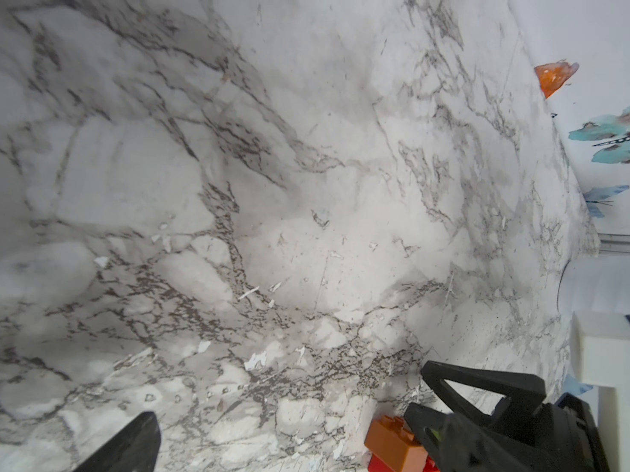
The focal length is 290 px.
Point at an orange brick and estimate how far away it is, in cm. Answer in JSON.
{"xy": [392, 442], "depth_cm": 20.3}
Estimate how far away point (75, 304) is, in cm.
10.6
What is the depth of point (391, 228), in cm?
20.4
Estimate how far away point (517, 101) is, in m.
0.29
